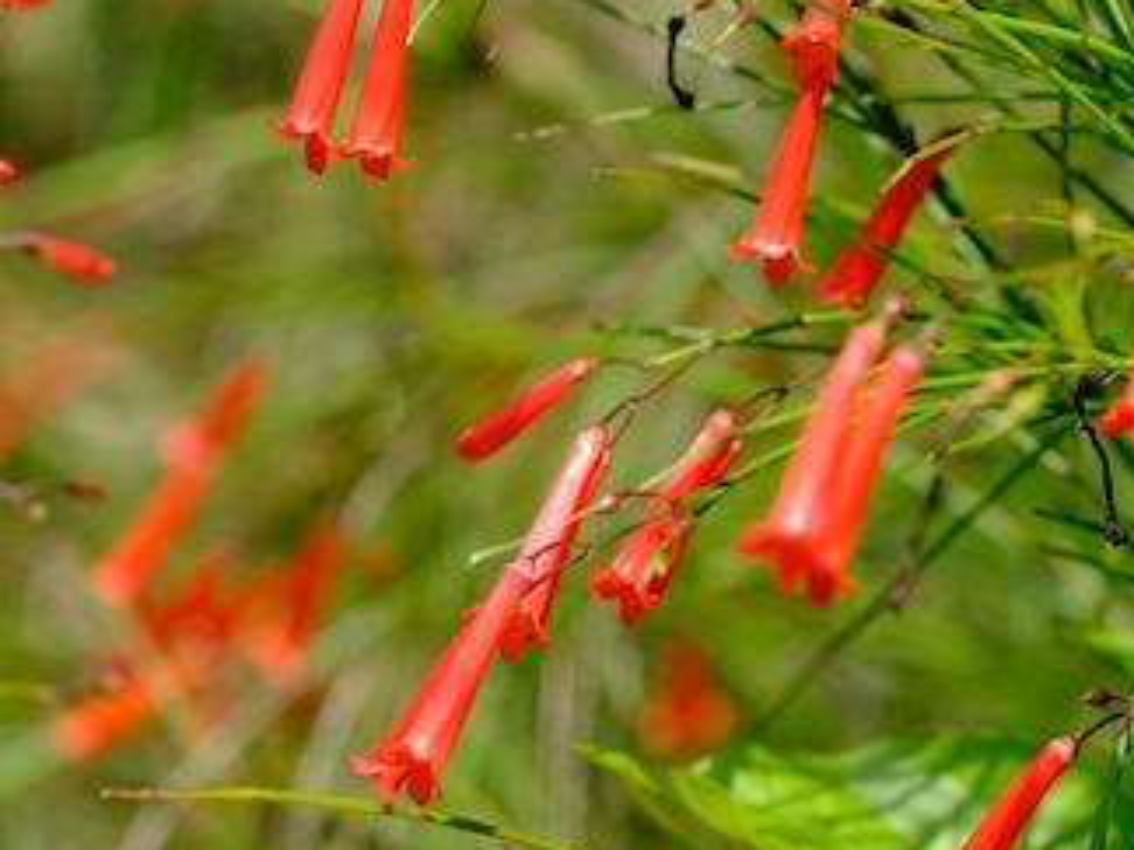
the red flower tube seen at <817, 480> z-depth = 36.0 centimeters.
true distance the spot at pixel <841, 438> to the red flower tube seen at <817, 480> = 0.6 centimeters.
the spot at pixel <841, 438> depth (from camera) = 36.5 centimeters.
